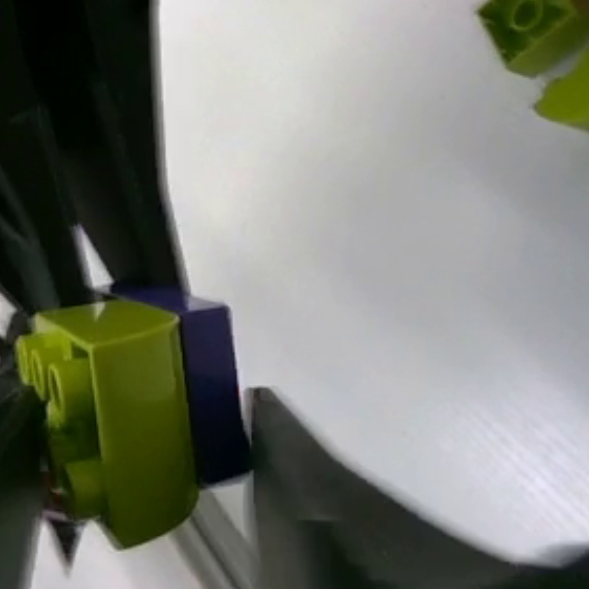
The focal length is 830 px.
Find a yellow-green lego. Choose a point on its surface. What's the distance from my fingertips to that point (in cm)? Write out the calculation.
Where the fingertips would meet: pixel (143, 401), depth ≈ 14.9 cm
Yellow-green lego: pixel (103, 359), depth ≈ 12.0 cm
Ahead = object depth − fingertip depth = 12.0 − 14.9 = -2.9 cm
Right of the fingertips ≈ -0.5 cm
Down from the fingertips ≈ -1.0 cm
Straight-line distance = √(ahead² + right² + down²) = √((-2.9)² + (-0.5)² + (-1.0)²) = 3.1 cm
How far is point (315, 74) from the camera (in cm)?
43.4
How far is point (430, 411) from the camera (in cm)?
36.1
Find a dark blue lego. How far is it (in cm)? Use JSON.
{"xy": [206, 321], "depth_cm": 13.4}
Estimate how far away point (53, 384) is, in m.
0.130
